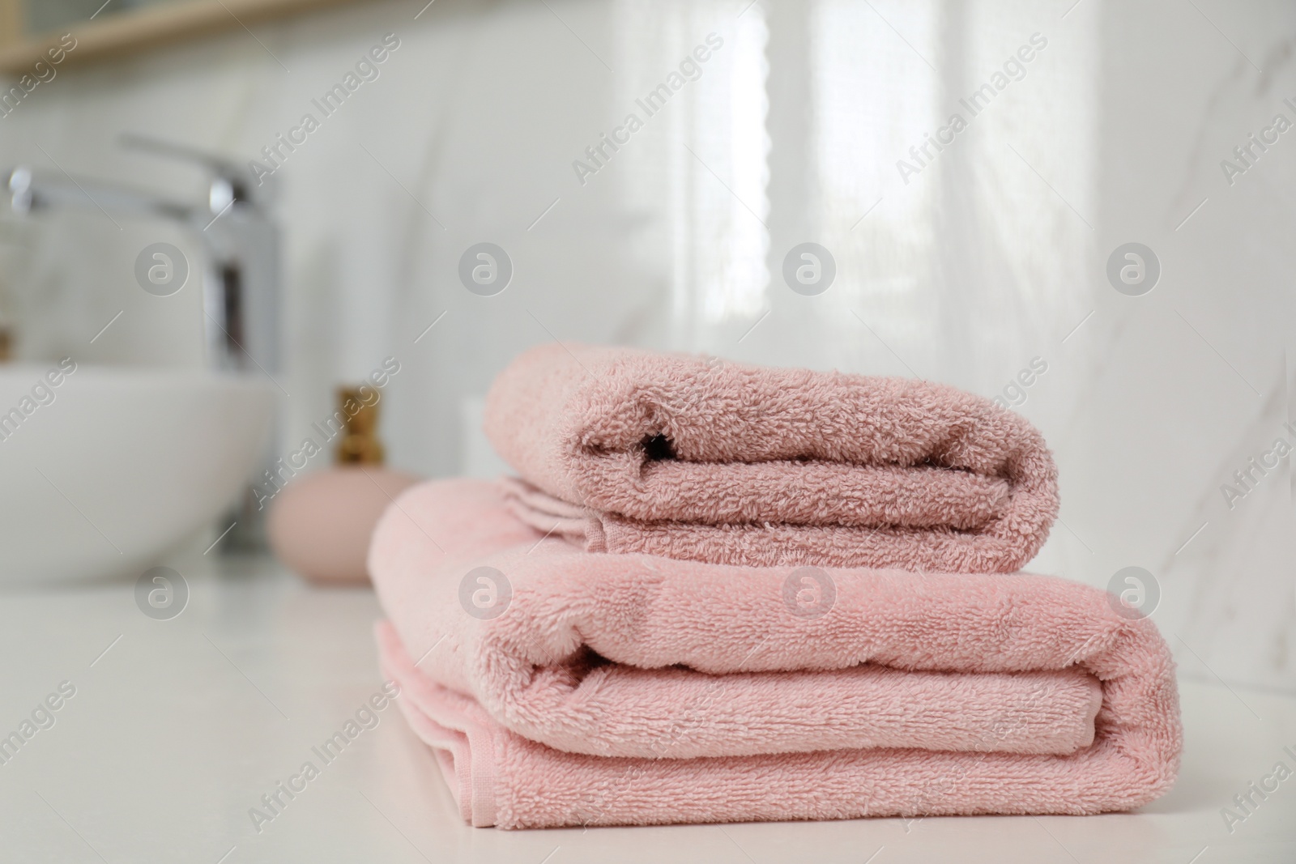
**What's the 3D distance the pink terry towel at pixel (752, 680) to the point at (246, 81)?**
about 79.3cm

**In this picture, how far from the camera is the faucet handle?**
about 119.0cm

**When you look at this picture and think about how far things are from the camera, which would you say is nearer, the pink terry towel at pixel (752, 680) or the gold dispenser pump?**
the pink terry towel

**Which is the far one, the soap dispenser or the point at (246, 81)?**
the point at (246, 81)

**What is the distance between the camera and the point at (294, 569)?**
about 111.9cm

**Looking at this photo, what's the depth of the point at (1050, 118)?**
about 89.3cm

